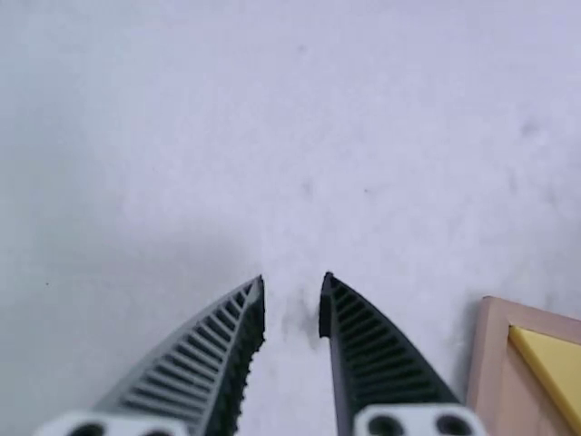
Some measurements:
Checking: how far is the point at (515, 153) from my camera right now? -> Around 186 mm.
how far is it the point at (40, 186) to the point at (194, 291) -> Around 81 mm.
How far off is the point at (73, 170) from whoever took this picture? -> Around 179 mm.
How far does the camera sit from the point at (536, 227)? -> Around 179 mm.
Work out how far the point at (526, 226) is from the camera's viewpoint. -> Around 178 mm.
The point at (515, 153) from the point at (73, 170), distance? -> Around 195 mm.
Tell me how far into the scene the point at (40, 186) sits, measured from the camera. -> Around 177 mm.
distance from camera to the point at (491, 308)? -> Around 164 mm.
